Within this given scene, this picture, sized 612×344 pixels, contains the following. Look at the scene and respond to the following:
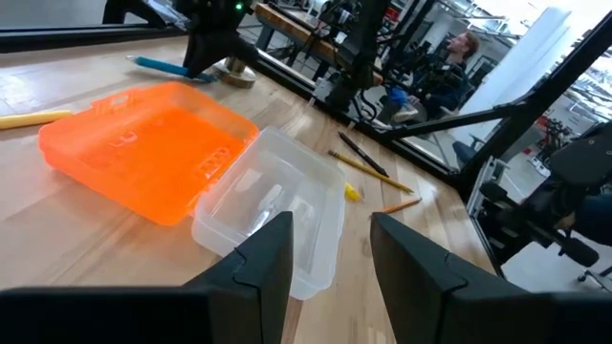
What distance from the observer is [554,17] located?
11.243ft

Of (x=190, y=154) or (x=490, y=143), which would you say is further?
(x=490, y=143)

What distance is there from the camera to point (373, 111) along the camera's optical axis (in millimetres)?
796

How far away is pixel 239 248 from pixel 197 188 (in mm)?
270

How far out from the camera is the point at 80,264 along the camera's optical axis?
21.6 cm

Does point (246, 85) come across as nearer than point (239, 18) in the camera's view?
No

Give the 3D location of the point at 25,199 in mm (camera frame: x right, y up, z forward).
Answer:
(-214, -18, 232)

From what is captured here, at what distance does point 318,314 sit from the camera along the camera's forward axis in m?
0.281

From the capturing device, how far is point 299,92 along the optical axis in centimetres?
74.0

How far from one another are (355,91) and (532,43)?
399.6cm

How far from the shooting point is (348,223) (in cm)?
42.2

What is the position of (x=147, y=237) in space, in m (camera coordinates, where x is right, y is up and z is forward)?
(-0.134, -0.052, 0.257)

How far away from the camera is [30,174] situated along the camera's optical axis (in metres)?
0.250

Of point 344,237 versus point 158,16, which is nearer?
point 344,237

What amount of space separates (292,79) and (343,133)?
19.7 cm

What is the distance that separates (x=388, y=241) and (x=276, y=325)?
0.037m

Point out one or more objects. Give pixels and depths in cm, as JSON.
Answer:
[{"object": "pen", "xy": [158, 65], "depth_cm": 47.5}]

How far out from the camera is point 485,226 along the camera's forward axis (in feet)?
2.595
